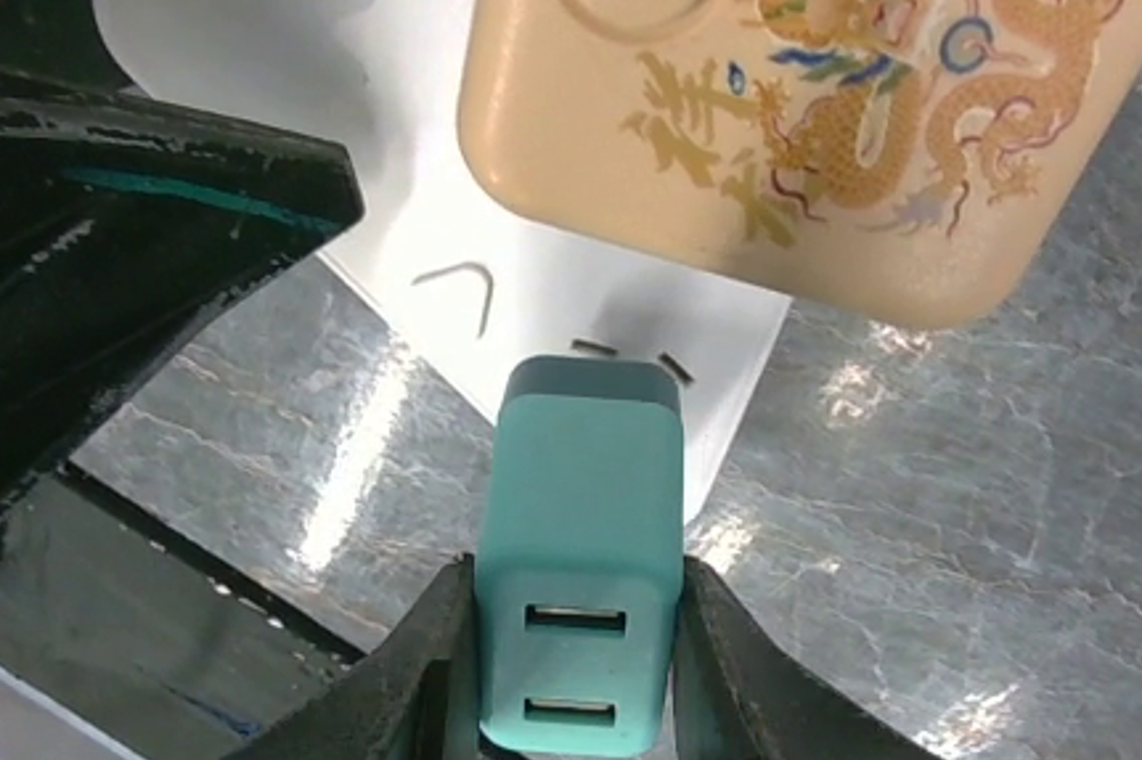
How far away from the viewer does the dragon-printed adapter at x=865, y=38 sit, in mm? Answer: Somewhere near 85 mm.
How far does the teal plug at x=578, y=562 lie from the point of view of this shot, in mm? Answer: 126 mm or so.
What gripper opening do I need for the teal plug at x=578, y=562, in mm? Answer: Around 25 mm, I'd say.
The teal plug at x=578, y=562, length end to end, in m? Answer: Somewhere around 0.06 m.
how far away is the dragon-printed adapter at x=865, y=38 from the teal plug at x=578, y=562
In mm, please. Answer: 68 mm
